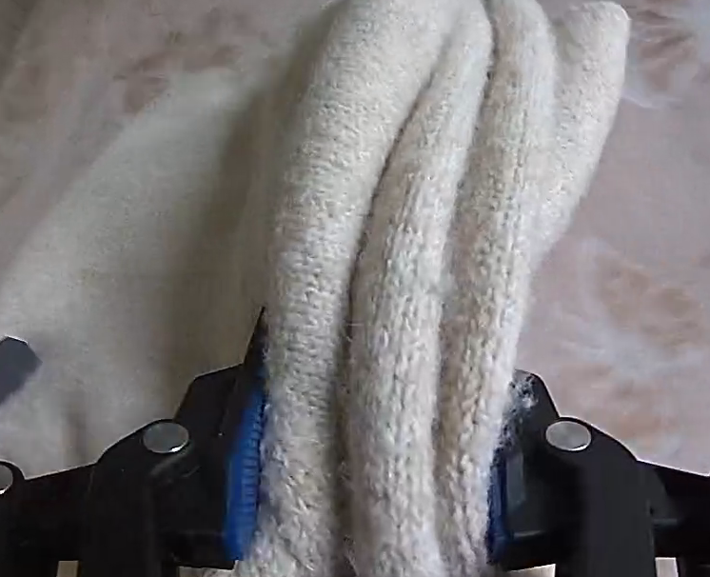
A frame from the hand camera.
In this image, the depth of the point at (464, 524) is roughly 0.085 m.
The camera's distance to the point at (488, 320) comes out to 0.094 m.
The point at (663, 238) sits 0.185 m from the camera.
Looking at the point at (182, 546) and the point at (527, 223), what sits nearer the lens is the point at (182, 546).
